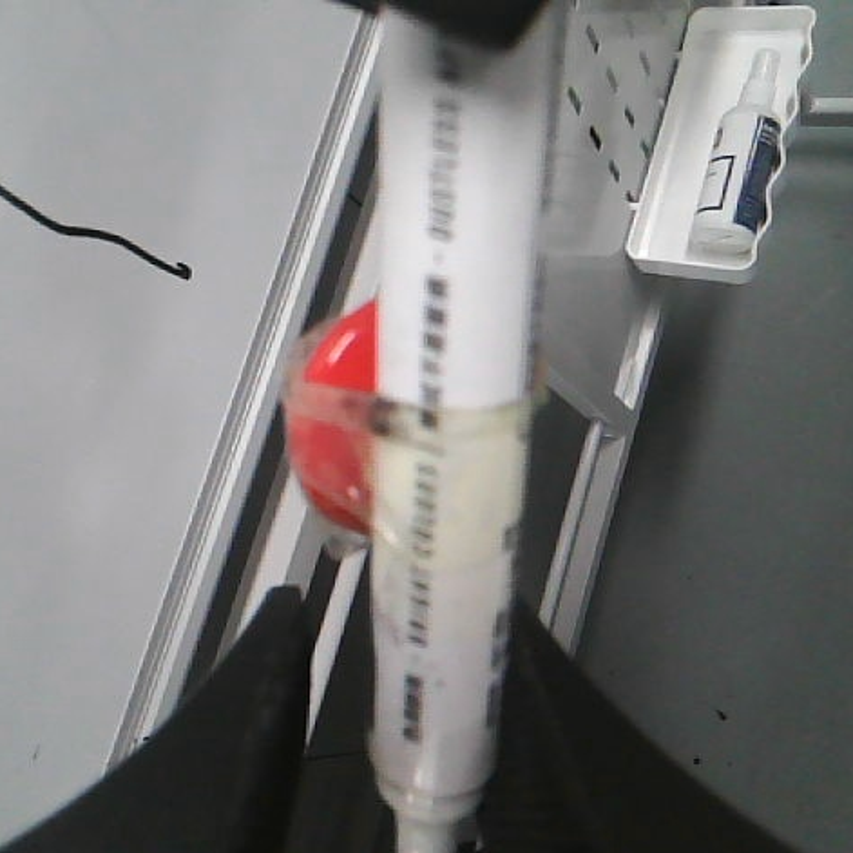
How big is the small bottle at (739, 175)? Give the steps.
Physical size ~ 14.2 cm
Edge pixels: (722, 251), (769, 48)
Size in pixels = sqrt((769 - 722)**2 + (251 - 48)**2) = 208 px
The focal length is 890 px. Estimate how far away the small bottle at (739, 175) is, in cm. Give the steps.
Distance = focal length * physical size / size in pixels = 890 * 14.2 / 208 = 60.8 cm
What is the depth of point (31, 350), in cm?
23.8
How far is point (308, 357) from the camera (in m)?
0.094
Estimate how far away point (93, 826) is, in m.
0.064
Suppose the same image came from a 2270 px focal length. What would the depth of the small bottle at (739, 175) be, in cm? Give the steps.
Distance = focal length * physical size / size in pixels = 2270 * 14.2 / 208 = 155.0 cm
